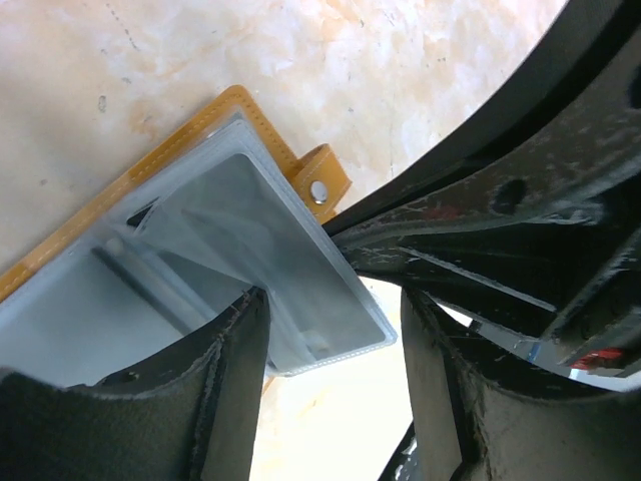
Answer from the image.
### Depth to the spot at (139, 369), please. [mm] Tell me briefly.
Depth: 80 mm.

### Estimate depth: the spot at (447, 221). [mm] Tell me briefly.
Looks like 107 mm.

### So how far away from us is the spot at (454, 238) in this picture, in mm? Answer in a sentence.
I'd estimate 124 mm.

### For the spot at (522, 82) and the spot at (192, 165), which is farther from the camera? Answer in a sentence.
That's the spot at (192, 165).

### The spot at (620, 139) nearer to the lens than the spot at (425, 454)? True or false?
true

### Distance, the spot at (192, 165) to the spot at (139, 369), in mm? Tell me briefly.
Roughly 65 mm.

